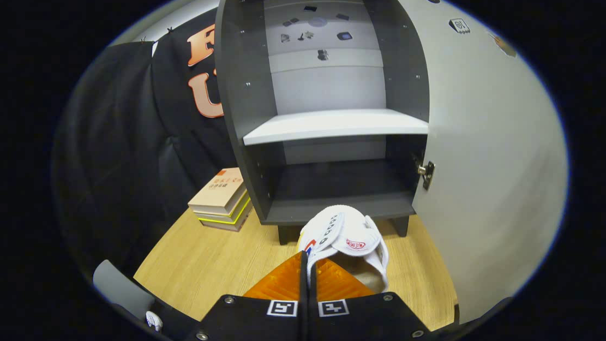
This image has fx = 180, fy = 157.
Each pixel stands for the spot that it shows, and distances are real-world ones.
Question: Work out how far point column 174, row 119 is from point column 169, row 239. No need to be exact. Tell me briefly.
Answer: Best guess: 647 mm.

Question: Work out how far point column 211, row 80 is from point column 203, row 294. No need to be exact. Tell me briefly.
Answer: Best guess: 864 mm.

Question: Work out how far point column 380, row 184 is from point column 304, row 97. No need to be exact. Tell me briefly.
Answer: Best guess: 340 mm.

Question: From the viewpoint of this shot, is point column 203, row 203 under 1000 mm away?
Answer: Yes

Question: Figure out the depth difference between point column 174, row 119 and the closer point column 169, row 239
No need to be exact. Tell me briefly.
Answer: by 227 mm

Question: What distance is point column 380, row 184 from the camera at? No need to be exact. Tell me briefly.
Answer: Close to 403 mm.

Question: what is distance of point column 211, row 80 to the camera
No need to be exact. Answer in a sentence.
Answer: It's about 605 mm away.

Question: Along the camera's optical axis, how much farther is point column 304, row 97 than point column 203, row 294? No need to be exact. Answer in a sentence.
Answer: My estimate is 204 mm.

